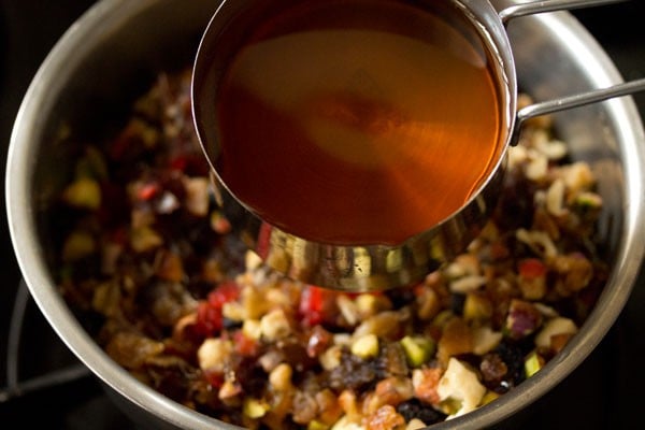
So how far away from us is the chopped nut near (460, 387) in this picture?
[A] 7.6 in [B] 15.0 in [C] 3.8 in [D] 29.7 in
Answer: B
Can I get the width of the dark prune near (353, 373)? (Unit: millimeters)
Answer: 10 mm
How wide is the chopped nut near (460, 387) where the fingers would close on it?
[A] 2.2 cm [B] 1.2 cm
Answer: B
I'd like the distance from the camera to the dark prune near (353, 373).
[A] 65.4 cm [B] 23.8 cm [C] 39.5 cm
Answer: C
